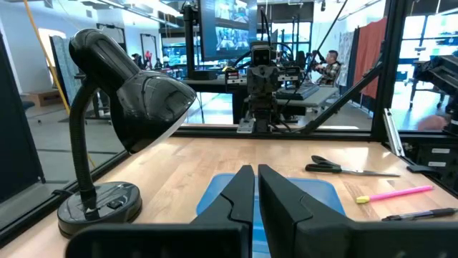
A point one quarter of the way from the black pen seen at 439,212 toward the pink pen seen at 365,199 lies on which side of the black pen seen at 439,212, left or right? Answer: Left.
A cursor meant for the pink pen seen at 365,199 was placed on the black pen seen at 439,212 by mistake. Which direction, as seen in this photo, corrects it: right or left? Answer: Left.
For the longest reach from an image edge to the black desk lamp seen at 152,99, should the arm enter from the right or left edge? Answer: Right.
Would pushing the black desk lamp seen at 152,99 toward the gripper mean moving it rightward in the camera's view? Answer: Yes.
